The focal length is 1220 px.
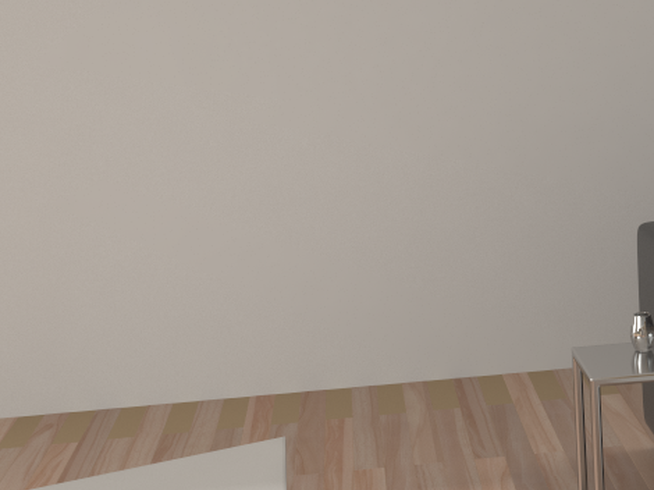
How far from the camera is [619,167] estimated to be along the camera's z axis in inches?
157

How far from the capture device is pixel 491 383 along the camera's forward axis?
4.07m

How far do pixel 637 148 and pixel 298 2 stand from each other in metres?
1.21

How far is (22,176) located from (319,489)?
1453 mm

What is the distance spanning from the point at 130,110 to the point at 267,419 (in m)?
1.08

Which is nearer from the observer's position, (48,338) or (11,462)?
(11,462)

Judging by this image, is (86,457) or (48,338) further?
(48,338)

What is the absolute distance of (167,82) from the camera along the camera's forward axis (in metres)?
3.95

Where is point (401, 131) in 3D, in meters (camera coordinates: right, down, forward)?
(0.24, -0.37, 3.97)

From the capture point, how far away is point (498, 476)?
3342 millimetres

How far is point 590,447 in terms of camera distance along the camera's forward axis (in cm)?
347

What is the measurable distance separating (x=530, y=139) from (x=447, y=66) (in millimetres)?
368

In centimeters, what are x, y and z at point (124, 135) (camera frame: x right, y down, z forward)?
(-65, -35, 399)

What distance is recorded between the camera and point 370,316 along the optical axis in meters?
4.11

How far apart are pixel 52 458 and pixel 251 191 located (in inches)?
40.5

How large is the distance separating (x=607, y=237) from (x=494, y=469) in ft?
3.39

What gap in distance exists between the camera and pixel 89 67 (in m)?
3.94

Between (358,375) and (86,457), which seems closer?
(86,457)

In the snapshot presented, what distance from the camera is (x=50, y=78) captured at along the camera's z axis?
3.95m

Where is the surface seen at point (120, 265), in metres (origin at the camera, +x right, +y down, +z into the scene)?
(-0.67, 0.06, 4.08)

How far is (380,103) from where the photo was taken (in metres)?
3.95
